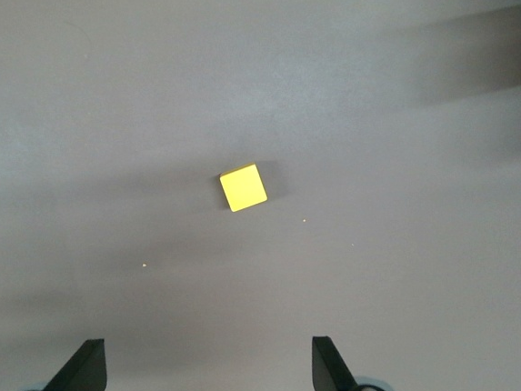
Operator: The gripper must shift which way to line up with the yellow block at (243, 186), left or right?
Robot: Right, I think.
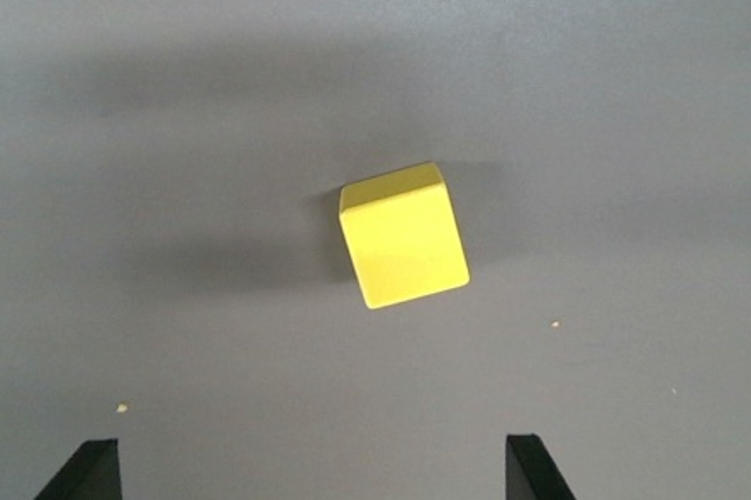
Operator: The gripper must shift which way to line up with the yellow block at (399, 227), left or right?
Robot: Right, I think.
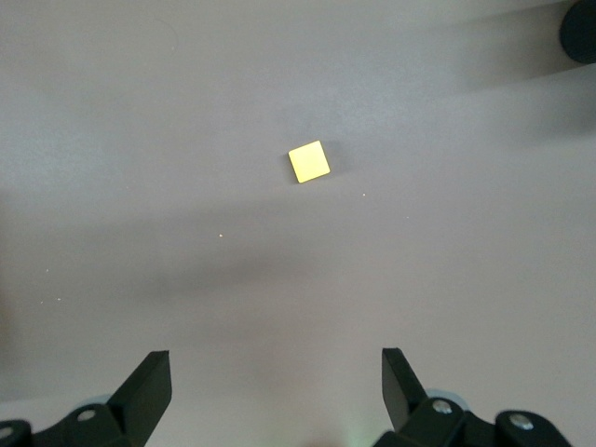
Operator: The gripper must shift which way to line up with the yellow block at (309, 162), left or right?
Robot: Right, I think.
